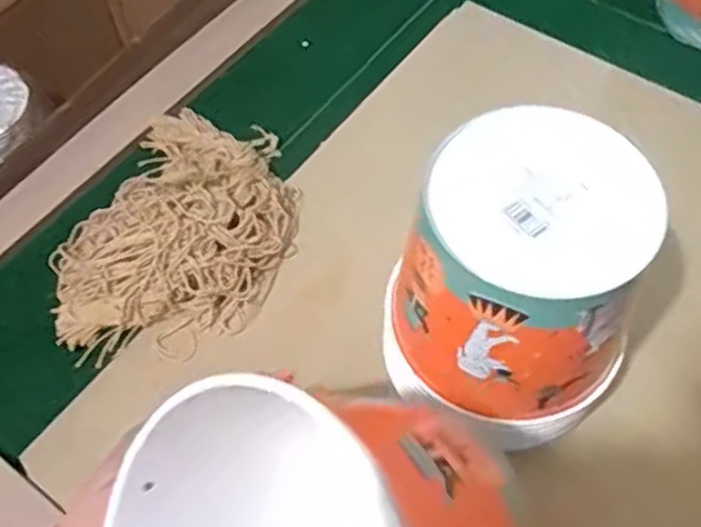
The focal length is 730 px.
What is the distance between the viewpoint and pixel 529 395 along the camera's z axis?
439 millimetres

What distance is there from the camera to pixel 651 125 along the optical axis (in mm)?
647

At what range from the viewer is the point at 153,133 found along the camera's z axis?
65.7cm

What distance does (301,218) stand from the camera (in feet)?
2.00

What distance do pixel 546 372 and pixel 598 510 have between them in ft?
0.43

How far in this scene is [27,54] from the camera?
4.243 ft

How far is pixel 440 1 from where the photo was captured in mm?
771

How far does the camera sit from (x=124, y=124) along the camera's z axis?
2.172 ft

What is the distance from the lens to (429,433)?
0.32m

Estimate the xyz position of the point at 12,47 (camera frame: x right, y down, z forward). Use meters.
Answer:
(-0.595, -0.380, 1.280)

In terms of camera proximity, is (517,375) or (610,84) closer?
(517,375)

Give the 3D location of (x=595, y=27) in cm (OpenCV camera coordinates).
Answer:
(26.5, -25.6, 78.9)

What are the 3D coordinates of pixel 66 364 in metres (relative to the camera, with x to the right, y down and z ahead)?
(-0.249, 0.089, 0.638)

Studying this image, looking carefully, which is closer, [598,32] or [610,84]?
[610,84]

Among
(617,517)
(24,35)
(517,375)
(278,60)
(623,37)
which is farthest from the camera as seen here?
(24,35)

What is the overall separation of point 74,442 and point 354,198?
296mm

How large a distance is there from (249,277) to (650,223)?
0.30 meters

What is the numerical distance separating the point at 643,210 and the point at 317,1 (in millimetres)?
474

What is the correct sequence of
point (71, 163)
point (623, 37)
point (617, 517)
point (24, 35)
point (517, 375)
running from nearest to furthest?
1. point (517, 375)
2. point (617, 517)
3. point (71, 163)
4. point (623, 37)
5. point (24, 35)

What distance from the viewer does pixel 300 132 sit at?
669 mm

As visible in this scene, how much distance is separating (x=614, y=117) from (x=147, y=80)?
0.44m

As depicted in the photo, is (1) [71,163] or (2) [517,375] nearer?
(2) [517,375]

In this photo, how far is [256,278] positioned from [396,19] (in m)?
0.34
